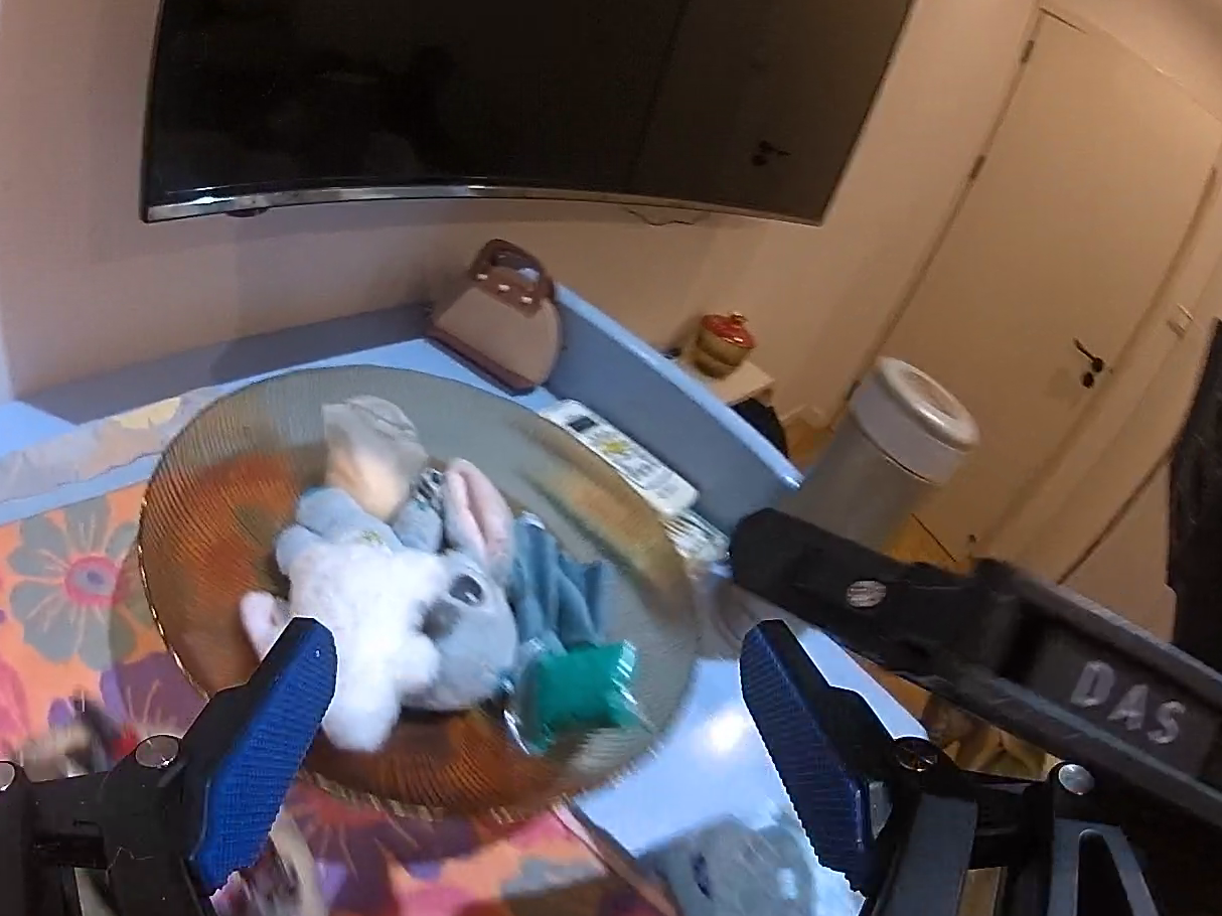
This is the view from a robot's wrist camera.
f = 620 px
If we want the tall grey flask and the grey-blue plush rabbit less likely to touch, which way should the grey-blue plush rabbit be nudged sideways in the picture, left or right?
Left.
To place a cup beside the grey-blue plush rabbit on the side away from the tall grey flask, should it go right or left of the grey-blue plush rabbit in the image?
Left.
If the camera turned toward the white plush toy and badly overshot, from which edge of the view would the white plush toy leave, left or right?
Right.
